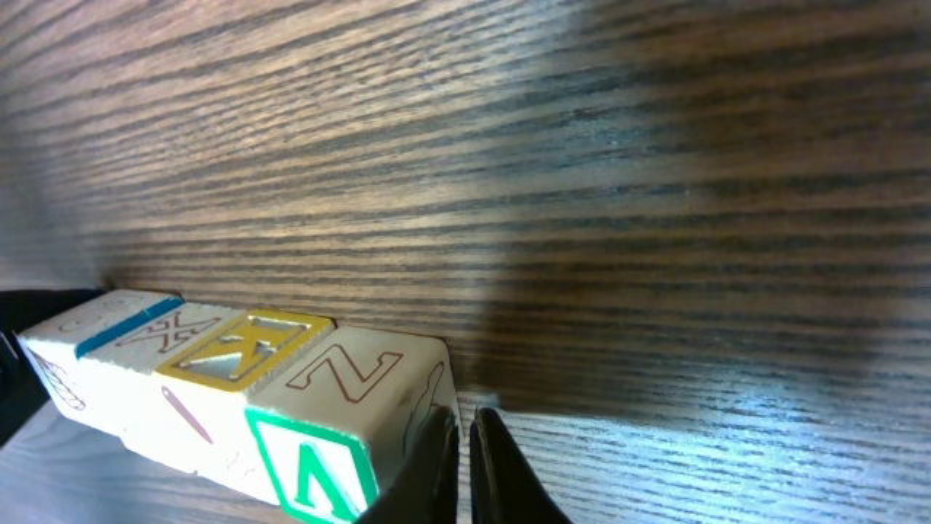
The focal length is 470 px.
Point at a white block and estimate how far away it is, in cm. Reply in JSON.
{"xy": [338, 414], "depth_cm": 8.2}
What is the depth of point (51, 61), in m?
0.123
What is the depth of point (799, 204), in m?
0.064
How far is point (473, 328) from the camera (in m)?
0.097
